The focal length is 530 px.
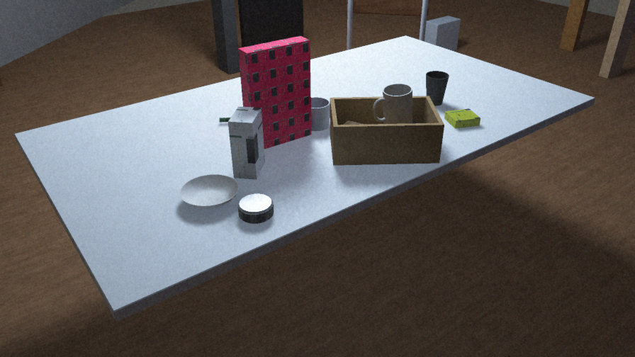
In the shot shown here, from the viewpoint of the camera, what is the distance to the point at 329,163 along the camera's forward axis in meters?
1.498

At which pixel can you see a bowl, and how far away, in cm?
(209, 190), 137.6 cm

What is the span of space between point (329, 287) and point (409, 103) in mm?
806

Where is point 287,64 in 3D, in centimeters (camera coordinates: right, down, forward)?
(-8.5, -31.9, 149.0)

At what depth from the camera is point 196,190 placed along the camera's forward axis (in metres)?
1.368

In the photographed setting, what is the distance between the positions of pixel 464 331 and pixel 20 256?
173.7cm

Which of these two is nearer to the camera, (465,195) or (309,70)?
(309,70)

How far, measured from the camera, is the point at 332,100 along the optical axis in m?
1.581

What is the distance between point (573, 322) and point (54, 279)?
188.6 cm

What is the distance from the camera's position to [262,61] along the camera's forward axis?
1441mm

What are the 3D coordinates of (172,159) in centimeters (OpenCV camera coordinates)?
(-41.6, -5.4, 152.5)

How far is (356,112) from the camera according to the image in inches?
63.50

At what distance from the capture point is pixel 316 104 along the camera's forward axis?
1718 millimetres

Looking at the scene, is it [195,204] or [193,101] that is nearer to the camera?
[195,204]

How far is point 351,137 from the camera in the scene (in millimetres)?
1446

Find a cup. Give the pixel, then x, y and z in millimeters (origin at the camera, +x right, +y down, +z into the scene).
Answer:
[436, 86], at (402, -311, 1786)

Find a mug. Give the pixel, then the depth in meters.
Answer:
[319, 114], 1.646 meters

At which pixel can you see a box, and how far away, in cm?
[278, 87], 150.7 cm

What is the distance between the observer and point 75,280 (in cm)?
201.1

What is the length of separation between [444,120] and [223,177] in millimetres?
771
